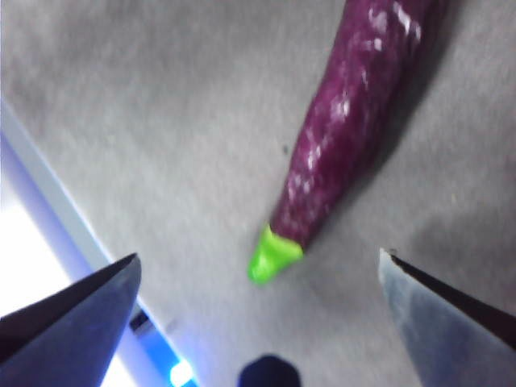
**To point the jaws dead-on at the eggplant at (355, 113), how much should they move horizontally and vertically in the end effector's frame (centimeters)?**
You'd move 4 centimetres right and 5 centimetres up.

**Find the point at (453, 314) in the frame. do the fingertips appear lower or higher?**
The fingertips are higher in the frame.

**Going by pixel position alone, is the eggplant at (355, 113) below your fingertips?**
No.

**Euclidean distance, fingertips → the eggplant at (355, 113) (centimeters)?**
7 centimetres in a straight line.

